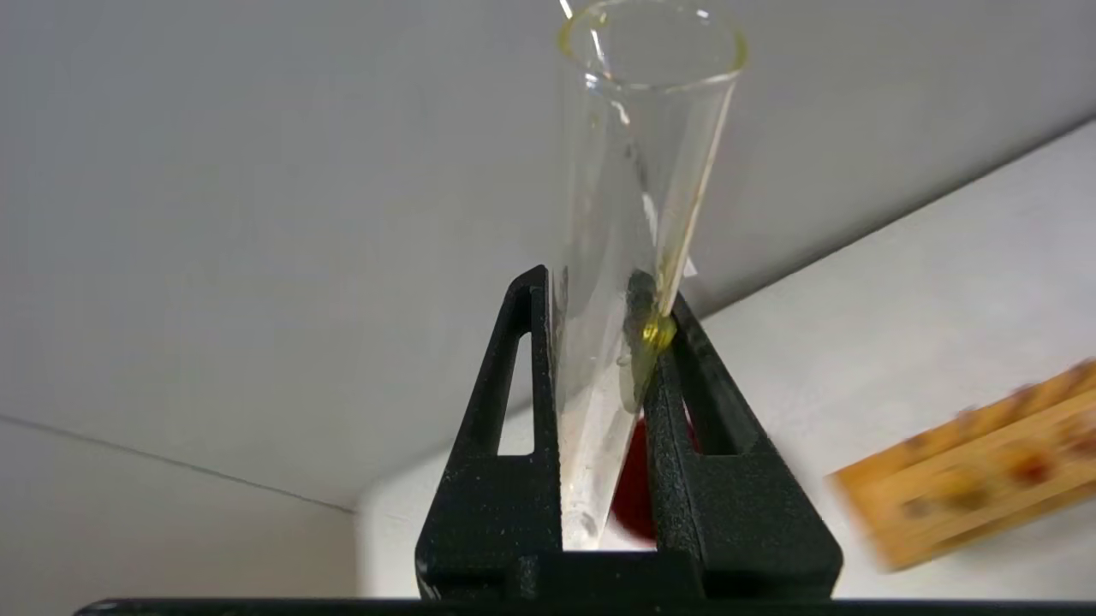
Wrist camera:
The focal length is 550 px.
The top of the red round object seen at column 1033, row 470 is 8.7 centimetres above the table.
